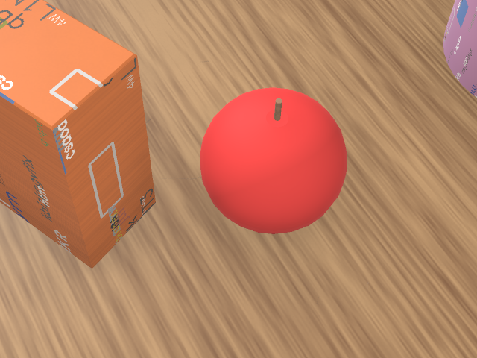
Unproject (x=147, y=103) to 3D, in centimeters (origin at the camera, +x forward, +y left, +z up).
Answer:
(37.2, 4.4, 3.6)

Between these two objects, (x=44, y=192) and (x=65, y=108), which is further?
(x=44, y=192)

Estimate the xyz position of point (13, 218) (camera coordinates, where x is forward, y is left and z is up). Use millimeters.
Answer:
(334, 97, -17)

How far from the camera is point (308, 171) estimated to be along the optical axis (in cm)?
29.3

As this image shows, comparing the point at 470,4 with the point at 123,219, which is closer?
the point at 123,219

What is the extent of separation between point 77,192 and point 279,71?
0.145m

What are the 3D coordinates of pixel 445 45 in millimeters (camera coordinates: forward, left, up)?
(385, -102, 66)

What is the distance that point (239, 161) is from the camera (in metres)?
0.294

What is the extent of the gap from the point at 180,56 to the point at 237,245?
112 mm

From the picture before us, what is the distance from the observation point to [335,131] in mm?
306

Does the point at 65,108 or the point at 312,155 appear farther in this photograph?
the point at 312,155

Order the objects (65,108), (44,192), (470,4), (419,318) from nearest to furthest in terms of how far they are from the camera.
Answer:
(65,108) → (44,192) → (419,318) → (470,4)

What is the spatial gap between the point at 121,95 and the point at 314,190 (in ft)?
0.269

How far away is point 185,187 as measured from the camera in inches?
13.58

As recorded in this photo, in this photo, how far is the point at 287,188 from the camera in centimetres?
29.2

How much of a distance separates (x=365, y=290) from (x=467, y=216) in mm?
60

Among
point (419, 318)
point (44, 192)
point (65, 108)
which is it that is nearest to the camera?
point (65, 108)

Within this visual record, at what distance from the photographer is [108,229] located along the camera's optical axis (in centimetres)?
31.4

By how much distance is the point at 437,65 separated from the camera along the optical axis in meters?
0.390

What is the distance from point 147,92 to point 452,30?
0.489 feet

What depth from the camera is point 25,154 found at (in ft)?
0.902

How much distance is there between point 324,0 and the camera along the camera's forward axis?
1.360 feet

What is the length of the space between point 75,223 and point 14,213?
0.181ft
